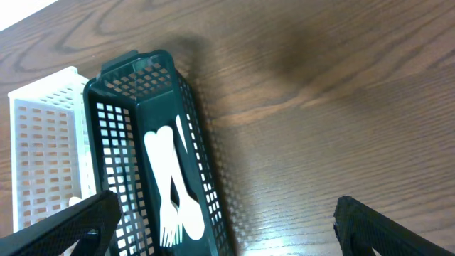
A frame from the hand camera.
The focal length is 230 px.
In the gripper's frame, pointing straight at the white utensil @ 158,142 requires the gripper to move down.
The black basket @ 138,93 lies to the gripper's left.
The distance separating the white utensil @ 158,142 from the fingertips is 0.25 meters.
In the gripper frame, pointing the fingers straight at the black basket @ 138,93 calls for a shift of 0.13 meters left and 0.02 meters down.
